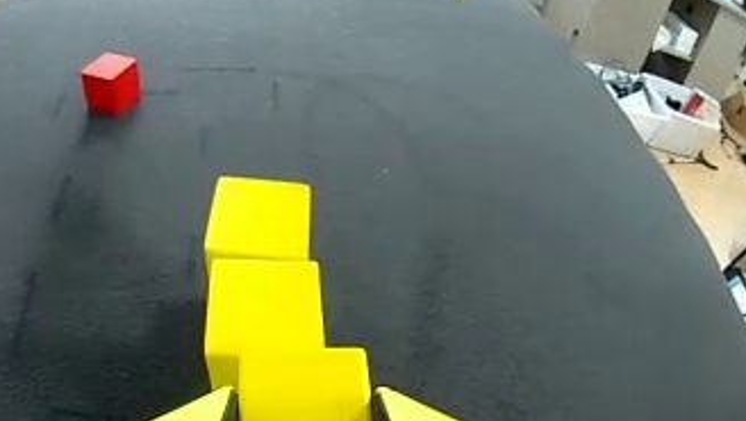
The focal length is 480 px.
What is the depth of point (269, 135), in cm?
31.3
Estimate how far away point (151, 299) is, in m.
0.223
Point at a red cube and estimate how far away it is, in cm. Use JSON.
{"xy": [112, 78], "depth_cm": 29.6}
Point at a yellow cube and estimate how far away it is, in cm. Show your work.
Position in the image: (264, 306)
Opposite edges: (205, 324), (321, 324)
Span in pixels = 321 - 205 = 116 px
True span ≈ 3.0 cm
Distance = focal length × true span / span in pixels = 480 × 3.0 / 116 = 12.4 cm
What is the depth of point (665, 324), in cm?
23.3
